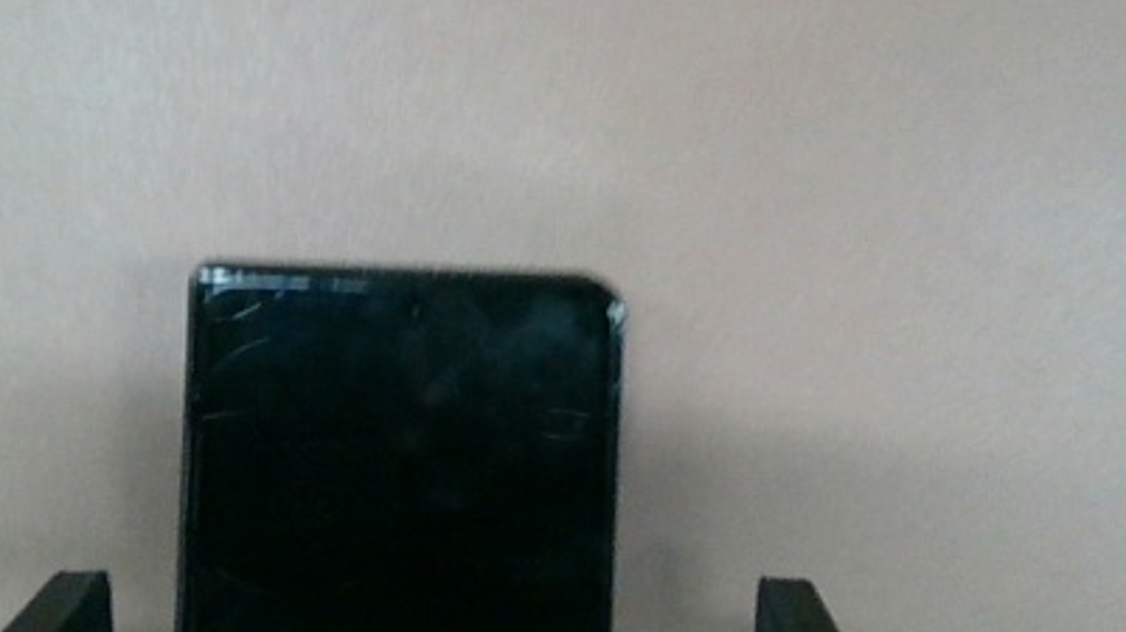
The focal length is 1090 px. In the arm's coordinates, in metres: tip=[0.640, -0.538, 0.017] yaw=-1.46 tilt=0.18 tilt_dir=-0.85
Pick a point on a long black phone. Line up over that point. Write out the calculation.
Long black phone: pixel (400, 529)
Going straight down, the gripper lands at: (437, 600)
Offset right in the image ≈ -0.005 m
Offset up in the image ≈ 0.012 m
Image right, in the arm's axes = (cos(yaw), sin(yaw)) = (cos(-1.46), sin(-1.46)) = (0.111, -0.994)
Image up, in the arm's axes = (-sin(yaw), cos(yaw)) = (0.994, 0.111)
Move = offset right × image right + offset up × image up = -0.005 × (0.111, -0.994) + 0.012 × (0.994, 0.111) = (0.011, 0.006) m
Target = tip + move = (0.640, -0.538) + (0.011, 0.006) = (0.651, -0.532) m
Distance to move = √(0.011² + 0.006²) = 0.013 m
Lined up before the move (within 0.02 m)? 0.013 < 0.02, so yes
